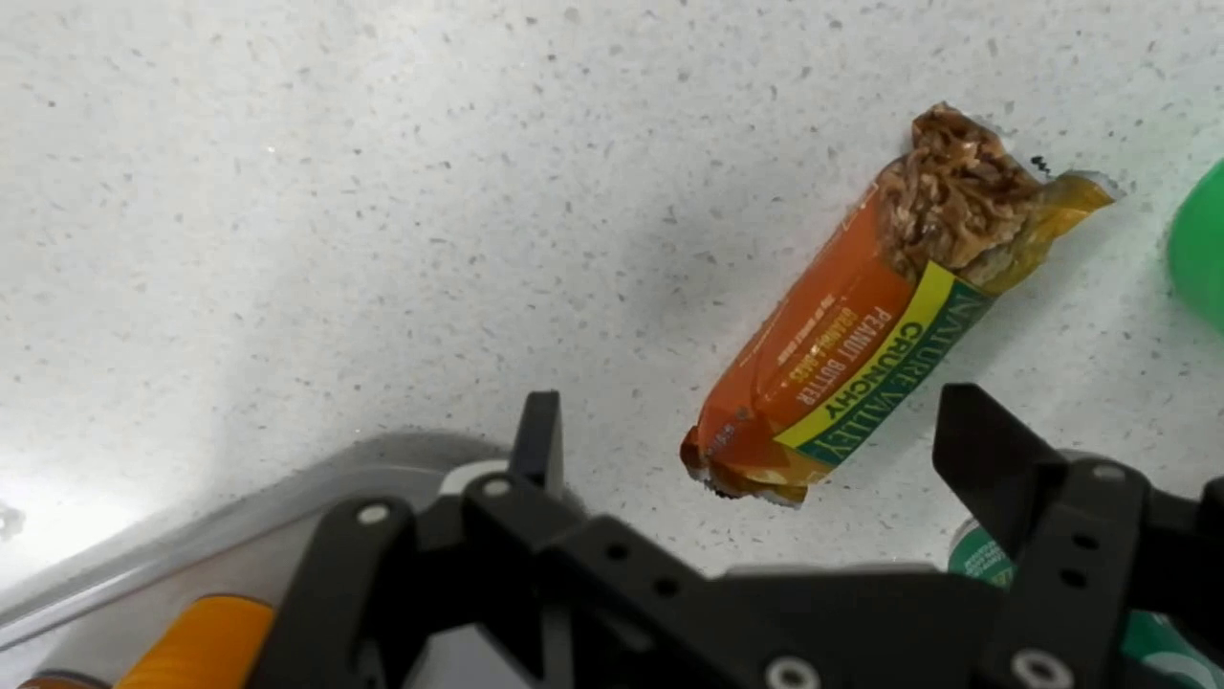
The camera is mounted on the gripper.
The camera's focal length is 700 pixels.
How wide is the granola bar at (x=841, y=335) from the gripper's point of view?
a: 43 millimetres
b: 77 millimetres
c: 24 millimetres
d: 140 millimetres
a: 43 millimetres

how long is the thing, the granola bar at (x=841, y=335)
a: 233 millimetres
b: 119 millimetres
b: 119 millimetres

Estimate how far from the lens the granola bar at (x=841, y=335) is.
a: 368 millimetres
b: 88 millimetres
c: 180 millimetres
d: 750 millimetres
c: 180 millimetres

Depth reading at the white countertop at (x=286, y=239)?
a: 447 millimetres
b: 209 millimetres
b: 209 millimetres

